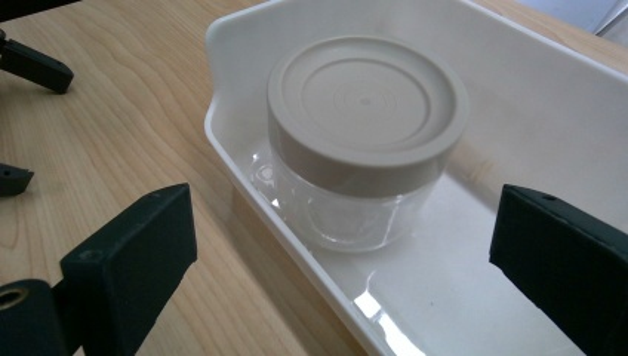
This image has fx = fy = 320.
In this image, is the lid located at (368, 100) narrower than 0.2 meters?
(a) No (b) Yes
b
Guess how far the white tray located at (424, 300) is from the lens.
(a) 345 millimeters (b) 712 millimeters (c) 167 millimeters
c
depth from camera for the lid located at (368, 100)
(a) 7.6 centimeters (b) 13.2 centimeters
b
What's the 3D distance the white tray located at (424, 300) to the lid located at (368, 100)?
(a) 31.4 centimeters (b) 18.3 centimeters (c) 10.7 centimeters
c
